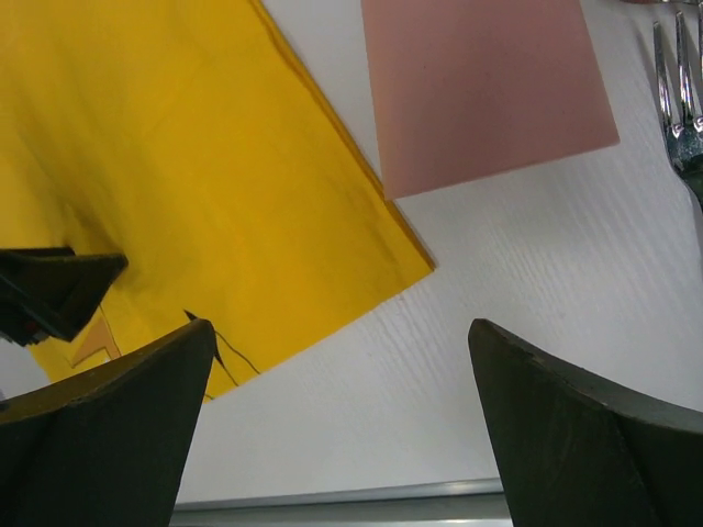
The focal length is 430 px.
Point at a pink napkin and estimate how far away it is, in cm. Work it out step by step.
Pixel: (483, 89)
Endpoints: (374, 100), (597, 62)
Span in the image = √((597 − 374)² + (100 − 62)²) = 226 px
Physical span ≈ 10.2 cm
Distance from the camera = focal length × physical span / span in the image = 430 × 10.2 / 226 = 19.4 cm
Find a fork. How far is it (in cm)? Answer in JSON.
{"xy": [687, 145], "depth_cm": 16.9}
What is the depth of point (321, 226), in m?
0.267
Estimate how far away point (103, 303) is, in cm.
42.5
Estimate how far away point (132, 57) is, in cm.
29.9
